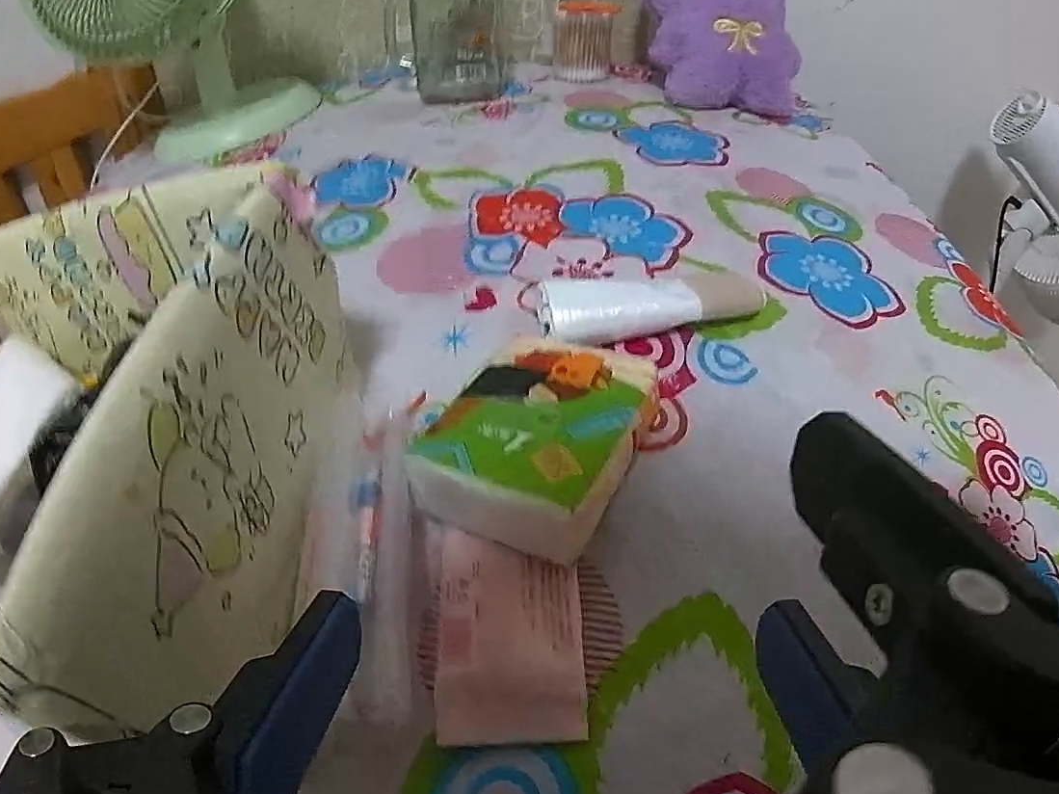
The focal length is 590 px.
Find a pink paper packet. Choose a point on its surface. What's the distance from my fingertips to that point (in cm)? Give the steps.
Where the fingertips would meet: at (553, 594), depth ≈ 13.1 cm
Pink paper packet: at (508, 612), depth ≈ 15.4 cm
Forward = object depth − fingertip depth = 15.4 − 13.1 = 2.3 cm
Right of the fingertips ≈ -1.2 cm
Down from the fingertips ≈ 1.1 cm
Distance = √(forward² + right² + down²) = √(2.3² + (-1.2)² + 1.1²) = 2.8 cm
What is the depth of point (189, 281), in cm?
10.6
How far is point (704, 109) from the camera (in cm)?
43.6
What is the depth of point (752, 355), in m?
0.233
